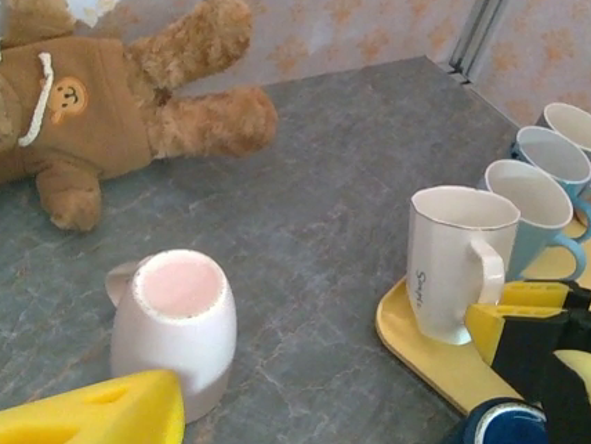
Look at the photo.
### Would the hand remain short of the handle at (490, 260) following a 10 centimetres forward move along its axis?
Yes

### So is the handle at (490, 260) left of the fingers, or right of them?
right

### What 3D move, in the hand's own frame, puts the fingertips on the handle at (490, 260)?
8.9 centimetres right / 13.9 centimetres down / 24.1 centimetres forward

